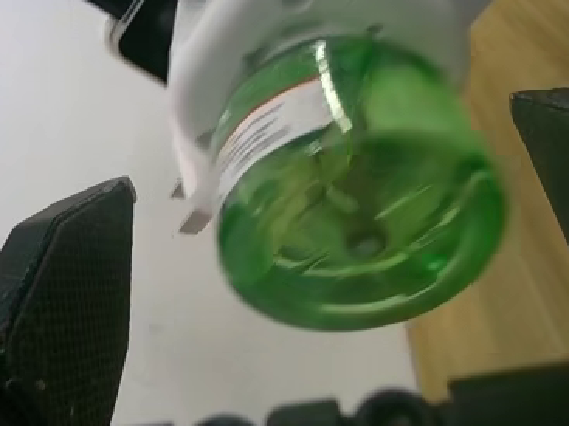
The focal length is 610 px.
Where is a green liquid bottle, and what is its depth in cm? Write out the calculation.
Position in the image: (326, 254)
Opposite edges: (354, 38), (365, 328)
Apparent size = √((365 − 354)² + (328 − 38)²) = 290 px
True size ≈ 5.0 cm
Distance from the camera = focal length × true size / apparent size = 610 × 5.0 / 290 = 10.5 cm
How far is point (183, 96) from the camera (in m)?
0.123
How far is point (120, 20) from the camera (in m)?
0.190
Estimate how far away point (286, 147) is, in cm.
8.9
